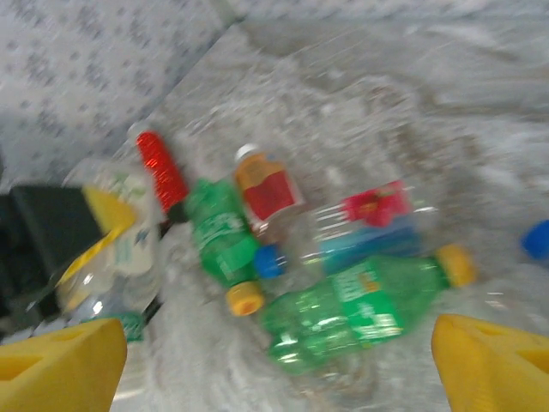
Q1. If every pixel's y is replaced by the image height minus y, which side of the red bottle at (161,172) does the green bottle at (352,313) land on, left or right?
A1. right

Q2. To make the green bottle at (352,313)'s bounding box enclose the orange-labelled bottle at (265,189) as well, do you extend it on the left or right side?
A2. left

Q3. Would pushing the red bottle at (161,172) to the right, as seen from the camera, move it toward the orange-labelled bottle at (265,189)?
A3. yes

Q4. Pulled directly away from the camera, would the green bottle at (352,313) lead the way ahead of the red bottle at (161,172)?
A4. no

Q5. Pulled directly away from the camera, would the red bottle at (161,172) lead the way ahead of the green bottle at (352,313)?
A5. yes

